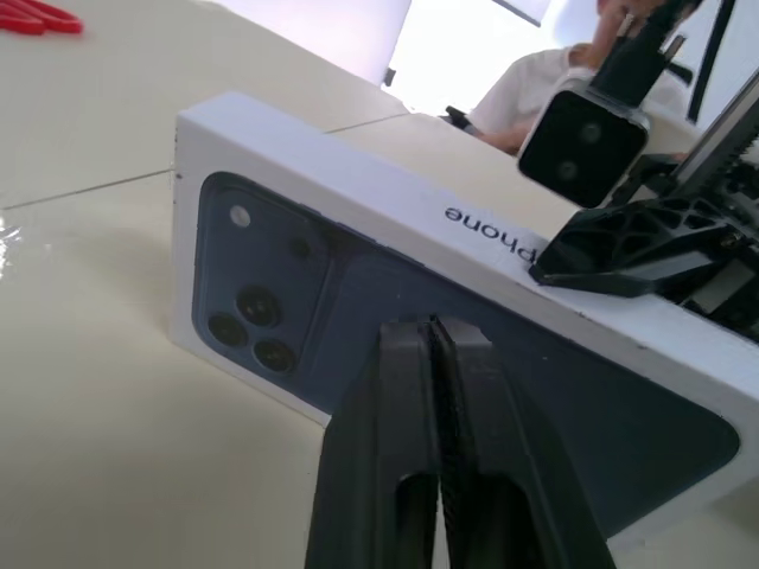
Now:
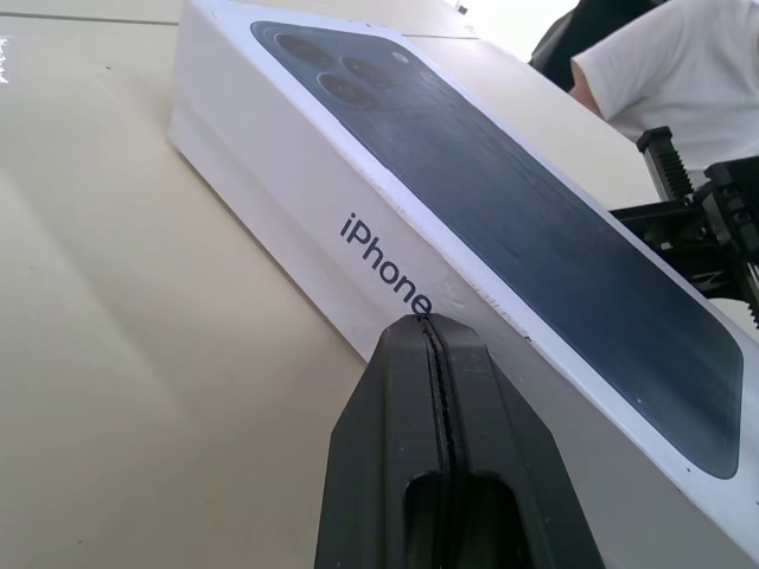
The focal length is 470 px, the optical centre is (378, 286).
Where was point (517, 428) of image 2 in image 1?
on the gripper
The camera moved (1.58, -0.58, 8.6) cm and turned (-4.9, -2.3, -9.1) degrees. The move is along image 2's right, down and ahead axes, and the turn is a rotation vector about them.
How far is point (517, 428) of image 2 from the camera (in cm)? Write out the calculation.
Same point in image 1: it moves with the camera, so can't triangulate
Depth by eye ≈ 6.5 cm
